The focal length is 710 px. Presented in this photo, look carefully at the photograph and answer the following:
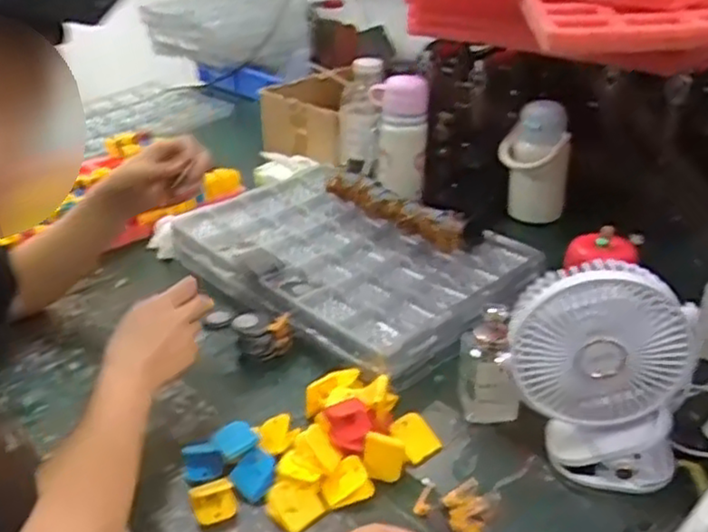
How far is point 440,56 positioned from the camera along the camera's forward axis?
4.356 ft

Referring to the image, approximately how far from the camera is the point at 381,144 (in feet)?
3.582

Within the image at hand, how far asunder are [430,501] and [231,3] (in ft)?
4.672

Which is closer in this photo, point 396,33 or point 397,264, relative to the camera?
point 397,264

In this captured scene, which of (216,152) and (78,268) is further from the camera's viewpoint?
(216,152)

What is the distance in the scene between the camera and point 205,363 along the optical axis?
0.818 m

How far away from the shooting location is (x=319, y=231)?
0.995 metres

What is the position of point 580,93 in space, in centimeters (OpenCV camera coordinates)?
(35.2, -26.8, 109.4)

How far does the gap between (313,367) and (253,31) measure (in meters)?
1.171

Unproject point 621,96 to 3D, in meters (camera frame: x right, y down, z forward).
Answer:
(0.390, -0.246, 1.027)

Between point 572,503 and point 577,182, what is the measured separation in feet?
2.156

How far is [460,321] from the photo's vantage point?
806mm

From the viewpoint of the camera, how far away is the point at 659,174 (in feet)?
3.111

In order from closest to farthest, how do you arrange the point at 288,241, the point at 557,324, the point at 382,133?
the point at 557,324 < the point at 288,241 < the point at 382,133

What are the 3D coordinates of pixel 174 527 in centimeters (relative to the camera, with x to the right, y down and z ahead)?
(-15.2, 22.2, 59.8)

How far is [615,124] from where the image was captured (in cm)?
105.7

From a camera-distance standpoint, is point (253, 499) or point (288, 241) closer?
point (253, 499)

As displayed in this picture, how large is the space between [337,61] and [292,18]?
1.268 ft

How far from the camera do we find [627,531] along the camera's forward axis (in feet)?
2.077

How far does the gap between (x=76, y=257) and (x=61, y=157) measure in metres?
0.284

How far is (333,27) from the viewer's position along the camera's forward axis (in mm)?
1412

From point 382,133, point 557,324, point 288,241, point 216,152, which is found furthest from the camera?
point 216,152

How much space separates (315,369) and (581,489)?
1.059 ft
